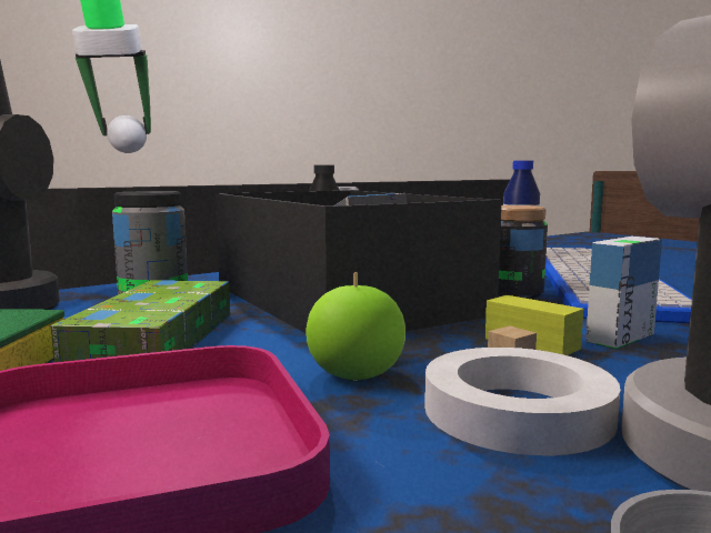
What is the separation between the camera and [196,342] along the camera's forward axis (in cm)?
51.2

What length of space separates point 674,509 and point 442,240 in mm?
354

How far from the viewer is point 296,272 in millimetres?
554

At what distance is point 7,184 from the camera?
0.582 m

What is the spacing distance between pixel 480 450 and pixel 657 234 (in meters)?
1.630

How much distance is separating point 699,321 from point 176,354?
0.322 m

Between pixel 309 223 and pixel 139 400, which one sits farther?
pixel 309 223

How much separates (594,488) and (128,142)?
31.73 inches

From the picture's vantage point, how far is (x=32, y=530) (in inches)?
8.57

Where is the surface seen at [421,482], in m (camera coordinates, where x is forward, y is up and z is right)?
(0.289, -0.106, 0.032)

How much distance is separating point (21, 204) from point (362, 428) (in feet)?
1.573

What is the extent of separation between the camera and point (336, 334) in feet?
1.305

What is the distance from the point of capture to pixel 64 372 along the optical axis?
38.8 centimetres

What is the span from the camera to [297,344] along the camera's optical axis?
513mm

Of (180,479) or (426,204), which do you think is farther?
(426,204)

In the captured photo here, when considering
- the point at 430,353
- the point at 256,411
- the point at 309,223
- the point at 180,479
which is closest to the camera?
the point at 180,479

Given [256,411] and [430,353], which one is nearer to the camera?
[256,411]

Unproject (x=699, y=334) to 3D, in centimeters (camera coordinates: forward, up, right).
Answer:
(30.1, -3.5, 17.6)

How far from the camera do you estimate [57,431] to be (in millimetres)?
339

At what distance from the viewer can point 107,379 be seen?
397 mm

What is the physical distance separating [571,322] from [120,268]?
0.458 metres

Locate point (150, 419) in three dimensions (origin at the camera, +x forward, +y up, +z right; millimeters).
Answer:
(355, -92, -123)

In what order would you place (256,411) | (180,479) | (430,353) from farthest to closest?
(430,353) → (256,411) → (180,479)
